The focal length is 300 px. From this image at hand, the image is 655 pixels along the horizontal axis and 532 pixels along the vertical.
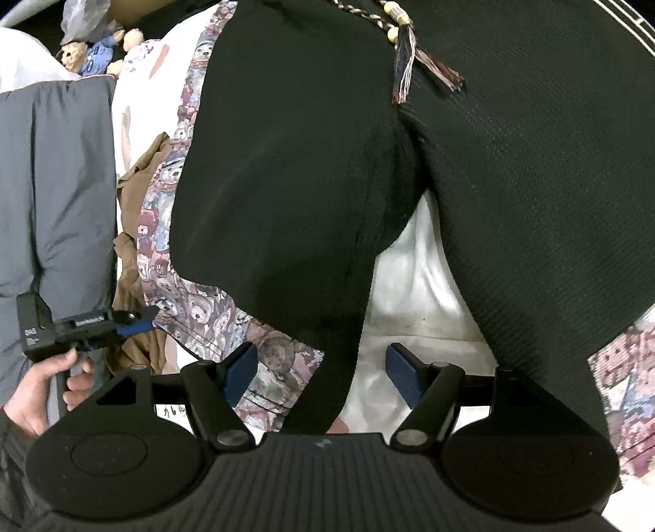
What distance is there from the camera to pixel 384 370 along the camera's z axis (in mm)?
155

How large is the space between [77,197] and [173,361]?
478 mm

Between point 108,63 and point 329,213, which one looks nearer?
point 329,213

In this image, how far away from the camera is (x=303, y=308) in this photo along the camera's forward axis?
0.553 feet

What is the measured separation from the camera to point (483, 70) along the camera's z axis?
0.366 feet

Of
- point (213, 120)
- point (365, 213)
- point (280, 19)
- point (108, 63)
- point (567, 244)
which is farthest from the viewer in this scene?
point (108, 63)

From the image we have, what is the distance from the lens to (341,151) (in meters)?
0.16

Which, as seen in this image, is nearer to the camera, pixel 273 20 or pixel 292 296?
pixel 292 296

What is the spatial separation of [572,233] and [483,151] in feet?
0.17

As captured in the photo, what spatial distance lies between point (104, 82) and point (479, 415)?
0.85 metres

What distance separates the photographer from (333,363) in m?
0.16

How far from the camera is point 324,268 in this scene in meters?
0.16

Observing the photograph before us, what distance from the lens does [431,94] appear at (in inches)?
5.05

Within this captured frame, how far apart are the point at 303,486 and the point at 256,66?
1.030ft

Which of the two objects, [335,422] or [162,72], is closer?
[335,422]

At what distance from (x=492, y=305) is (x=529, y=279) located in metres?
0.02

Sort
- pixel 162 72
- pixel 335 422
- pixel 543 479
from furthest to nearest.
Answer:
1. pixel 162 72
2. pixel 335 422
3. pixel 543 479

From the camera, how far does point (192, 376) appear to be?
0.08 metres

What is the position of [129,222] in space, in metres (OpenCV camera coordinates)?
(-0.273, -0.076, 0.356)

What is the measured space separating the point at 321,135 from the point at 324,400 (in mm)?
159

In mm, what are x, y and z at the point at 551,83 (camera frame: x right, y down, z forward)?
(106, -91, 90)

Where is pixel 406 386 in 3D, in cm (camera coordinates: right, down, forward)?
(3.0, 4.1, 10.4)

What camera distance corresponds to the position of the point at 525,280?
3.96 inches
